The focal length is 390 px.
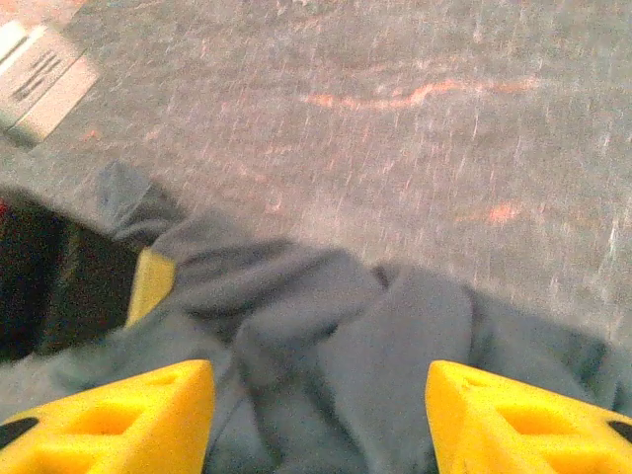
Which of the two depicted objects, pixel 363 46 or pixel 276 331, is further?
pixel 363 46

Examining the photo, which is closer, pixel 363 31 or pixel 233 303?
pixel 233 303

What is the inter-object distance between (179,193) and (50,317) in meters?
0.191

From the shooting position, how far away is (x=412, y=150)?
0.915 feet

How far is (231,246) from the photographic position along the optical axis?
24.0 cm

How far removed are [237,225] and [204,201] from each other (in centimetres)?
4.0

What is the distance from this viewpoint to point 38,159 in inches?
15.42

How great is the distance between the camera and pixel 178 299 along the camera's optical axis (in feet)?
0.689

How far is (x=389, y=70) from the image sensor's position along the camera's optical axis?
310 millimetres

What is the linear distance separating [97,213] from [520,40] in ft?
1.230

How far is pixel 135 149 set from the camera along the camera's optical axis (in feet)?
1.170

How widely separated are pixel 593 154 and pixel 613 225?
1.92 inches

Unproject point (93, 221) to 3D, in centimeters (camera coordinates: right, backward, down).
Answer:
(-20.1, -33.9, -1.1)

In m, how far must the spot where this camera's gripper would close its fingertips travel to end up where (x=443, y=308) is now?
0.112

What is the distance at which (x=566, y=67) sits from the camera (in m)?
0.269

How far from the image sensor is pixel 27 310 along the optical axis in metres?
0.145

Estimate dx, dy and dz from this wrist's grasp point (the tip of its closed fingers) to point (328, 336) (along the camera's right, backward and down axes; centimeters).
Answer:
(0.4, -11.0, 1.9)

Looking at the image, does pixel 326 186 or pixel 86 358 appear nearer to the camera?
pixel 86 358

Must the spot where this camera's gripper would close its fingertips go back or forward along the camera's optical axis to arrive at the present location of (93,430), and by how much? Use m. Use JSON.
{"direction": "back", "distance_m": 0.023}

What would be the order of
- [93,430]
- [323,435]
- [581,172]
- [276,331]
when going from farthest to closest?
[581,172] > [276,331] > [323,435] > [93,430]

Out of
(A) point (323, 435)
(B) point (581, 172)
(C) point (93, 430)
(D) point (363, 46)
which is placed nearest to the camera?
(C) point (93, 430)

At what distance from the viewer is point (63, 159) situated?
380 millimetres

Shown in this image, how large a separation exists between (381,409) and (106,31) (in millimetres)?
494

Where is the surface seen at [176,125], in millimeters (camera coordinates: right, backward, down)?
(-132, -354, -99)

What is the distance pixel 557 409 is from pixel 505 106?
25.3 centimetres

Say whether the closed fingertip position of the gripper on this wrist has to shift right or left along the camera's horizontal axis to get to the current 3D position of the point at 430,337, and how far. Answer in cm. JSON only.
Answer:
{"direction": "right", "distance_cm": 5.2}

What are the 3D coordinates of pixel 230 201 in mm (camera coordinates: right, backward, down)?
(-71, -306, -25)
